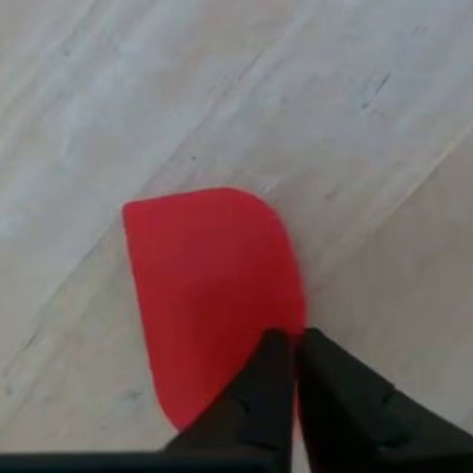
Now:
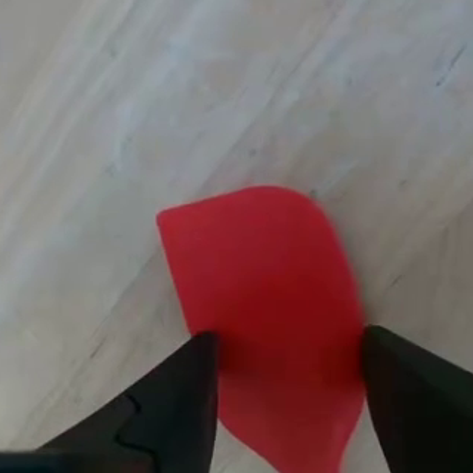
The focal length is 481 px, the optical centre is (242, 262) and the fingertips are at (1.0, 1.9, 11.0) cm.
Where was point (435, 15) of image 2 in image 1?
[364, 44]
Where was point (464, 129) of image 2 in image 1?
[389, 148]
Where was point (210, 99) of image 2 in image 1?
[155, 105]
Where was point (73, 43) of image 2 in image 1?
[28, 42]
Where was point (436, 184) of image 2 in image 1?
[363, 196]
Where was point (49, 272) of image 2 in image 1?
out of view
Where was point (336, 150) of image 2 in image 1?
[272, 160]
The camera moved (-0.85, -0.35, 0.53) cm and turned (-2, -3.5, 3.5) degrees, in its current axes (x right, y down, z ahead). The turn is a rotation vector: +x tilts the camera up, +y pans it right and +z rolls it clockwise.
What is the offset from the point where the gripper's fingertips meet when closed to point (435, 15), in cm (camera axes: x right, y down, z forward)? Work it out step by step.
Match in image 1: (364, 44)
Lens distortion: small
Corrected for the turn = (364, 44) rotated by (2, 3.5, -3.5) degrees = (384, 11)
Disparity in x = 384 − 435 = -51 px
Pixels from centre = 384 − 242 = 142 px
Depth = (focal length × move right − pixels from centre × move ahead) ÷ disparity = (481 × (-0.85) − 142 × 0.53) ÷ (-51) = (-408.85 − 75.26) ÷ (-51) = -484.11 ÷ (-51) = 9.5 cm
Right of the camera = (x − centre x) × depth ÷ focal length = (435 − 242) × 9.5 ÷ 481 = 3.8 cm
Down from the camera = (y − centre y) × depth ÷ focal length = (15 − 262) × 9.5 ÷ 481 = -4.9 cm
Offset = (right, down, depth) − fingertips = (3.8, -4.9, 9.5) − (1.0, 1.9, 11.0) = (2.8, -6.8, -1.5) cm
If I closed now, would that point be between the fingertips? no
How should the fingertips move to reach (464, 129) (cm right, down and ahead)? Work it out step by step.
Match in image 1: (389, 148)
Lens distortion: small
Corrected for the turn = (389, 148) rotated by (2, 3.5, -3.5) degrees = (415, 118)
Disparity in x = 415 − 464 = -49 px
Pixels from centre = 415 − 242 = 173 px
Depth = (focal length × move right − pixels from centre × move ahead) ÷ disparity = (481 × (-0.85) − 173 × 0.53) ÷ (-49) = (-408.85 − 91.69) ÷ (-49) = -500.54 ÷ (-49) = 10.2 cm
Right of the camera = (x − centre x) × depth ÷ focal length = (464 − 242) × 10.2 ÷ 481 = 4.7 cm
Down from the camera = (y − centre y) × depth ÷ focal length = (129 − 262) × 10.2 ÷ 481 = -2.8 cm
Offset = (right, down, depth) − fingertips = (4.7, -2.8, 10.2) − (1.0, 1.9, 11.0) = (3.7, -4.7, -0.8) cm
If I closed now, would that point be between the fingertips? no
